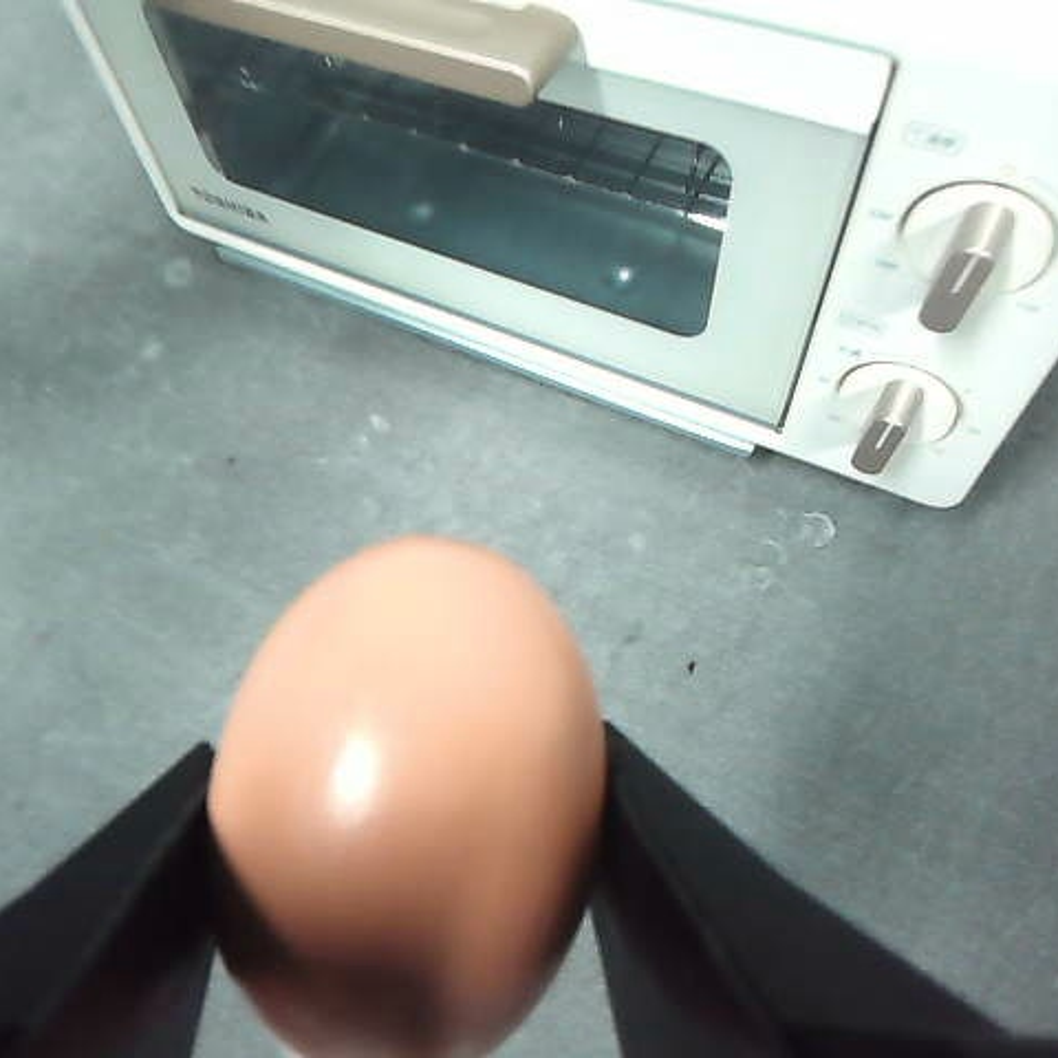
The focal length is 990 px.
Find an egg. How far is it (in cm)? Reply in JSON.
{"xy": [408, 781], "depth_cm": 8.9}
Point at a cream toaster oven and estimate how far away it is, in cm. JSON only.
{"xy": [781, 225], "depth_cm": 29.0}
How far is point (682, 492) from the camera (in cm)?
40.3
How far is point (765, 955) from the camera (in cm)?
7.4
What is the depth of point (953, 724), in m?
0.347
